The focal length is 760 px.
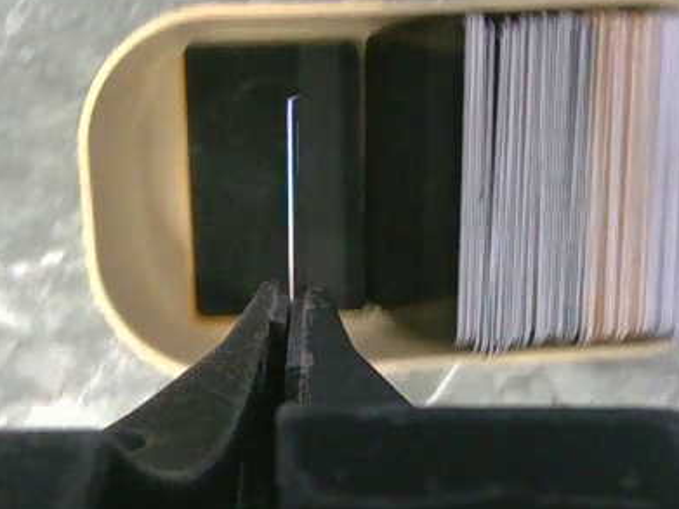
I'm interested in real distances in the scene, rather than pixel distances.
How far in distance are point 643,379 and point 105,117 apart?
202 millimetres

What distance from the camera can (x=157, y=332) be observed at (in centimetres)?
22.6

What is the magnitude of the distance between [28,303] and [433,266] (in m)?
0.134

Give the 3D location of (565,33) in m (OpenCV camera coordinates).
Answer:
(0.056, -0.055, 0.187)

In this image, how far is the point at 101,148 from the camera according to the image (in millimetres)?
219

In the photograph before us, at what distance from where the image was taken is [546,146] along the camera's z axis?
0.191 meters

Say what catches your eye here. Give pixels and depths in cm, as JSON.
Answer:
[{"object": "tan oval tray", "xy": [132, 143], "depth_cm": 23.2}, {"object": "single thin card", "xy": [292, 195], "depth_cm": 24.2}, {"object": "credit cards", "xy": [601, 178], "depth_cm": 19.4}]

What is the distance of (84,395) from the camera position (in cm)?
25.2

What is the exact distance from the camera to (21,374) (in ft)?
0.817

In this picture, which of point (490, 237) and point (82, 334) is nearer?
point (490, 237)

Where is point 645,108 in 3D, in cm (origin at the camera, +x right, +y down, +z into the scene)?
(7.8, -3.8, 19.2)

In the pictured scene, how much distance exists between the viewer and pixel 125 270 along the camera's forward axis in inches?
8.94

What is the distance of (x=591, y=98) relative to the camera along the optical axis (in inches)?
7.49

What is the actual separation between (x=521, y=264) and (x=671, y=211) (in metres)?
0.042

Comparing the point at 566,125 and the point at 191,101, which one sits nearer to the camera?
the point at 566,125

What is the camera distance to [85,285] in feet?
0.807

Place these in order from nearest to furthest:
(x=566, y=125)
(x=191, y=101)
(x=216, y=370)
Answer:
1. (x=216, y=370)
2. (x=566, y=125)
3. (x=191, y=101)

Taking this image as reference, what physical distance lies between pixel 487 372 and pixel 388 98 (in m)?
0.103
